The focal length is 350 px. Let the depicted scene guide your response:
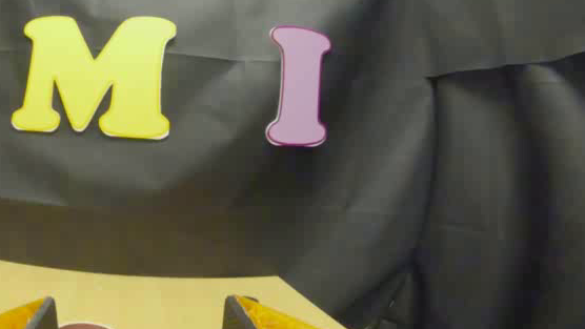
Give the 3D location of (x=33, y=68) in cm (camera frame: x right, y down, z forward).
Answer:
(-54.7, -25.0, 55.3)

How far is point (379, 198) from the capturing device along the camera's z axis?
2.787 feet

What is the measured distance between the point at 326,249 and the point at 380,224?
0.523 feet

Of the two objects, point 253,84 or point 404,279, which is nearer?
point 253,84

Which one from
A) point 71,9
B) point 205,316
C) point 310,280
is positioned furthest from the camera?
point 310,280

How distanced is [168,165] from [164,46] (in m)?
0.303

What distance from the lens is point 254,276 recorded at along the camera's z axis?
0.767 meters

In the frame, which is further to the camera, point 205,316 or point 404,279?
point 404,279

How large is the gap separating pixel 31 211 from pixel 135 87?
0.384 meters

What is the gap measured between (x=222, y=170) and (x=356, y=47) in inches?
19.88

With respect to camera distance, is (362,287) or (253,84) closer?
(253,84)

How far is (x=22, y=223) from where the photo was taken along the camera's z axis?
0.532 meters

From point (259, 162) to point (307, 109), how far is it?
0.174 m

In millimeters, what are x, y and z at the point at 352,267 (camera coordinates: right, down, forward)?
(177, 291, 840)

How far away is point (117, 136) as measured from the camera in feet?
2.063

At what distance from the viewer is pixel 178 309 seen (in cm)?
53.6

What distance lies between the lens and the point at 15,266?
0.509 metres

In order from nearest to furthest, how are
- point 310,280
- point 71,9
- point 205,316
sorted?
1. point 205,316
2. point 71,9
3. point 310,280

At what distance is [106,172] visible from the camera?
0.610 meters

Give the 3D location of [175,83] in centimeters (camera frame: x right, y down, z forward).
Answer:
(-24.4, -20.0, 67.8)

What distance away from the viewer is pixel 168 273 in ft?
2.248

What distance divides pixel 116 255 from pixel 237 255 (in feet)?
0.896

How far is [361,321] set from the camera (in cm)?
86.2
